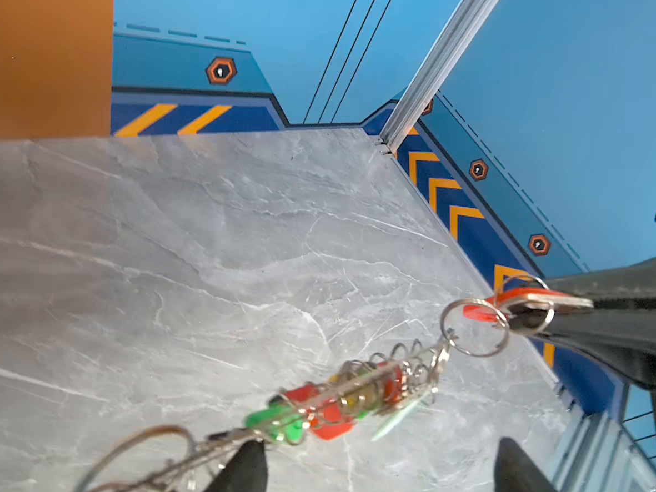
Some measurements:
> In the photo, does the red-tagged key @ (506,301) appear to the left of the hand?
no
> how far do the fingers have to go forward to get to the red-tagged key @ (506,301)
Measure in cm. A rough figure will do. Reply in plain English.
In the pointing direction, the distance still to close between the jaws and the red-tagged key @ (506,301) is 4 cm.
